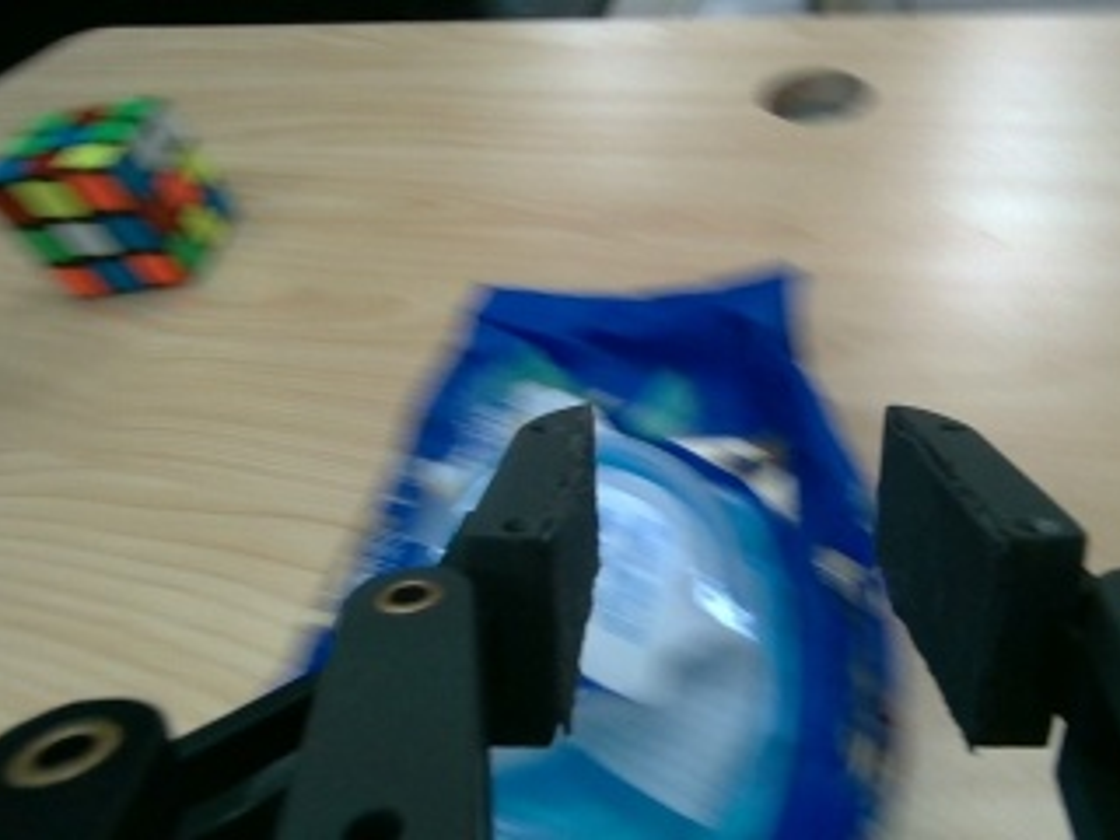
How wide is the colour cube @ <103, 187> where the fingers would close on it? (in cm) 7.5cm
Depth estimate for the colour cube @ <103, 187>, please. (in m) 0.289m
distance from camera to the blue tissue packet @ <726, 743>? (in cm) 14.8cm
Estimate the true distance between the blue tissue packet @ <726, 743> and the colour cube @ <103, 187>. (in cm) 31.0cm
